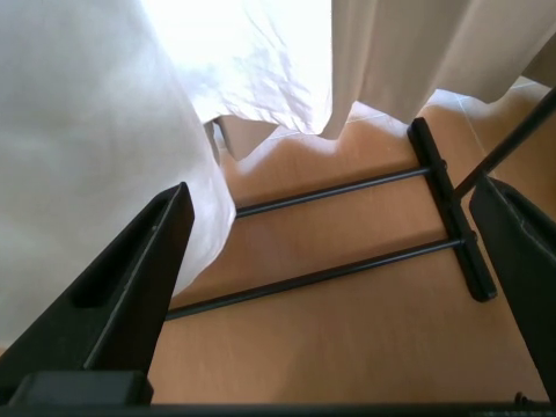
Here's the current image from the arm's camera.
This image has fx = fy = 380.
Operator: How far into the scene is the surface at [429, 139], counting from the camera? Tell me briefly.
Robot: The surface at [429, 139] sits about 31 inches away.
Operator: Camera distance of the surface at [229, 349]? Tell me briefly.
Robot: About 28 inches from the camera.
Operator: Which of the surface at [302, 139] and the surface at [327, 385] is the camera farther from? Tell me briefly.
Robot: The farther one is the surface at [302, 139].
